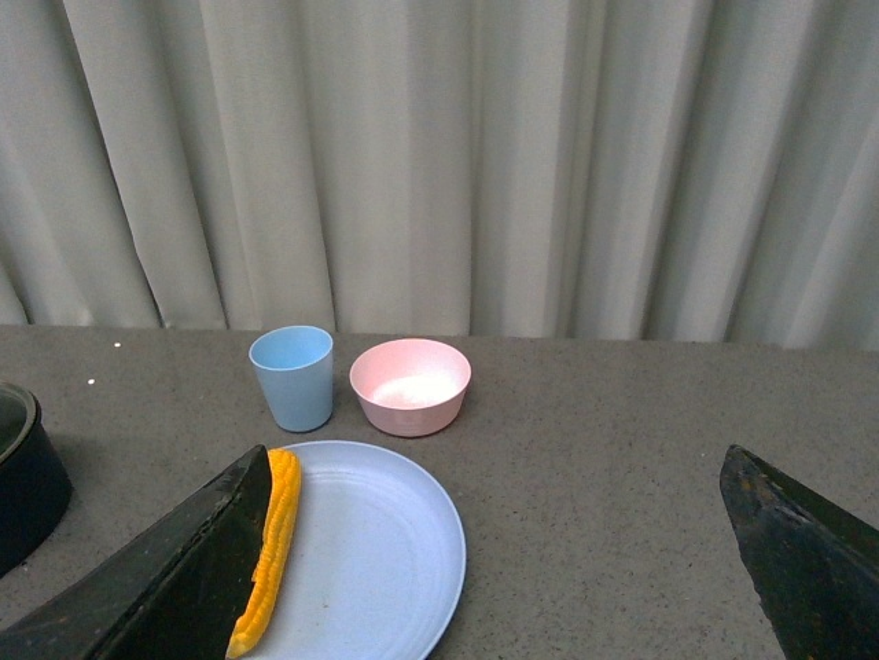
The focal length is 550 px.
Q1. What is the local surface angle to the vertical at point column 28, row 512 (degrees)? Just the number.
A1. 5

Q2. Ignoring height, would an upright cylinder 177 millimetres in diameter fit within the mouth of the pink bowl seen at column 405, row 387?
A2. no

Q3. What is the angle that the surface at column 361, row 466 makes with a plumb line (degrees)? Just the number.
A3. 47

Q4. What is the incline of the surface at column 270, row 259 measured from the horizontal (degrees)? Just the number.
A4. 83

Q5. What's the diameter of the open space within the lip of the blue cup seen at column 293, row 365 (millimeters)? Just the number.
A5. 71

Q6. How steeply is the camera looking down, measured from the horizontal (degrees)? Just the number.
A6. 30

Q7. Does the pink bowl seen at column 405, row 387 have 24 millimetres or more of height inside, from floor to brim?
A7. yes

